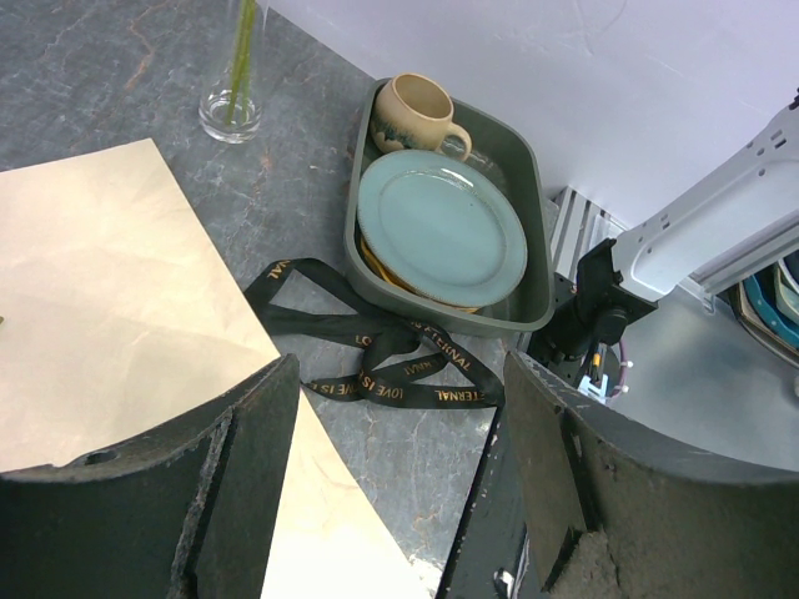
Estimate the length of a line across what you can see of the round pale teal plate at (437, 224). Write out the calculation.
True size ≈ 21.8 cm
Opposite edges: (368, 168), (515, 286)
Size in the image = √((515 - 368)² + (286 - 168)²) = 189 px
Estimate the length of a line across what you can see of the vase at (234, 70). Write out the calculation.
True size ≈ 6.8 cm
Opposite edges: (207, 68), (262, 73)
Size in the image = √((262 - 207)² + (73 - 68)²) = 55 px
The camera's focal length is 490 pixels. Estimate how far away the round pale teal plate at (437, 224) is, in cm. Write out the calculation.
Distance from the camera = focal length · true size / size in the image = 490 · 21.8 / 189 = 56.5 cm
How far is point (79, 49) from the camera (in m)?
0.544
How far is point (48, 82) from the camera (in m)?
0.506
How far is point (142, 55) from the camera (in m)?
0.578
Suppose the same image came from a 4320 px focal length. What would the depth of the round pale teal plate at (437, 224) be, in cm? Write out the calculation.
Distance from the camera = focal length · true size / size in the image = 4320 · 21.8 / 189 = 498.3 cm
